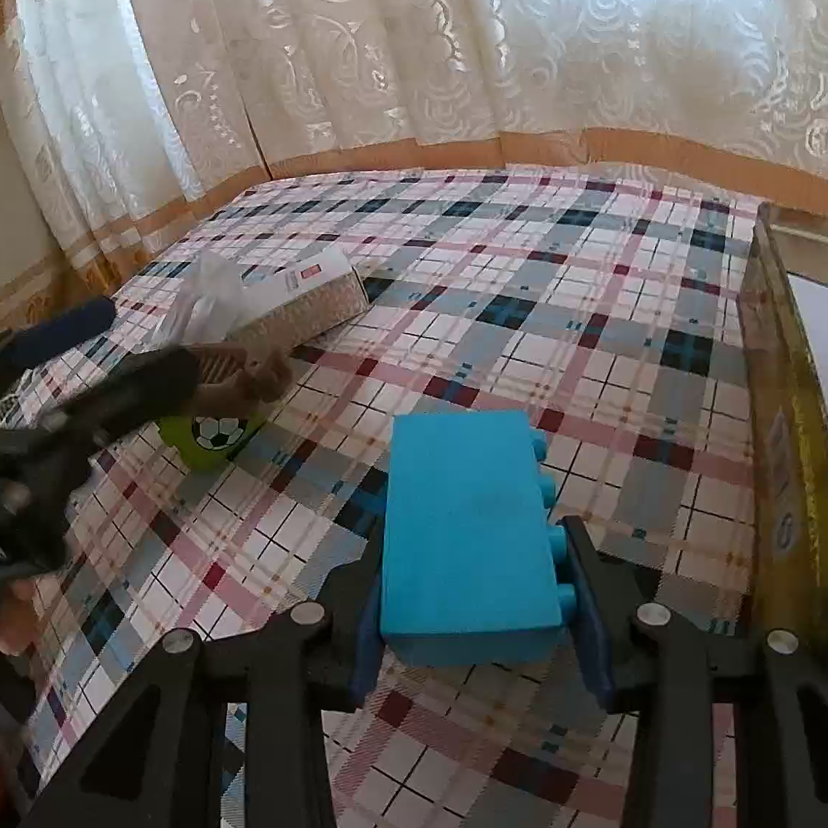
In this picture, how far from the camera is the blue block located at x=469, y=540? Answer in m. 0.10 meters
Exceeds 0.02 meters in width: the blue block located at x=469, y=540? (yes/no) yes
